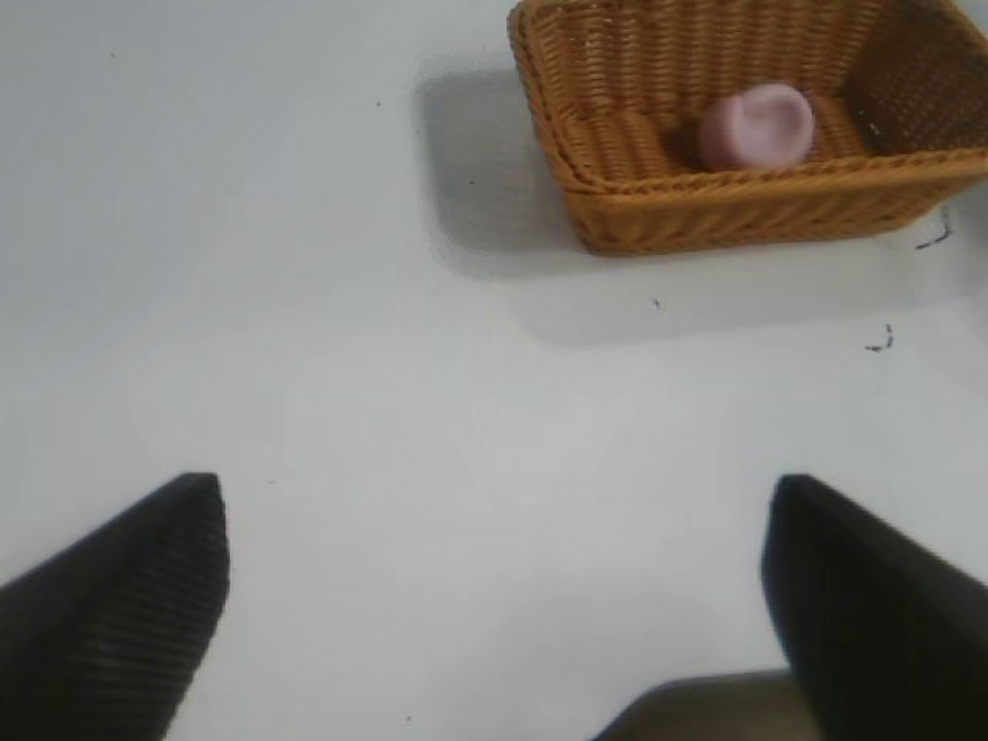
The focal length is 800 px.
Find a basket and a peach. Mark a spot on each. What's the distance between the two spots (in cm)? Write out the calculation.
Basket: at (618, 186), depth ≈ 36.6 cm
Peach: at (755, 125), depth ≈ 44.7 cm
Offset across the image ≈ 10.1 cm
Depth offset = 44.7 - 36.6 = 8.1 cm
Distance = √(offset across the image² + depth offset²) = √(10.1² + 8.1²) = 12.9 cm
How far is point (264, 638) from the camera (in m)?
0.319
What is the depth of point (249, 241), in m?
0.441
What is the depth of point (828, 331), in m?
0.415
